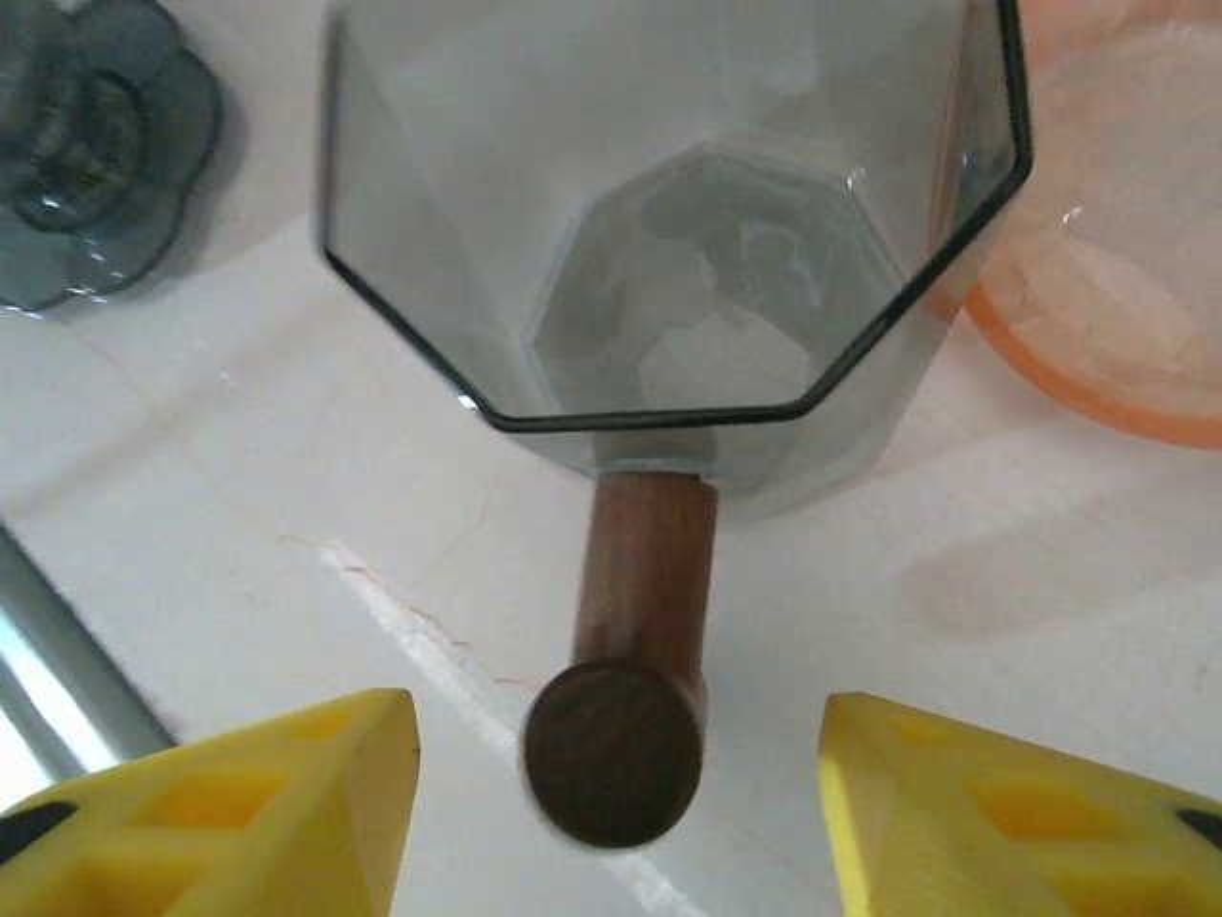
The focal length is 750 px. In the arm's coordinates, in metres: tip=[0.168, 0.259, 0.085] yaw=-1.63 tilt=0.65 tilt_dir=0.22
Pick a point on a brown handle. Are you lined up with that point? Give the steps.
Brown handle: at (617, 721)
Where the gripper would land if it went straight down: (618, 726)
Offset right in the image ≈ 0.004 m
Offset up in the image ≈ 0.004 m
Image right, in the arm's axes = (cos(yaw), sin(yaw)) = (cos(-1.63), sin(-1.63)) = (-0.059, -0.998)
Image up, in the arm's axes = (-sin(yaw), cos(yaw)) = (0.998, -0.059)
Move = offset right * image right + offset up * image up = 0.004 * (-0.059, -0.998) + 0.004 * (0.998, -0.059) = (0.004, -0.004) m
Target = tip + move = (0.168, 0.259) + (0.004, -0.004) = (0.172, 0.255) m
Length of the move = sqrt(0.004^2 + (-0.004)^2) = 0.006 m
Lined up (within 0.02 m)? 0.006 < 0.02, so yes
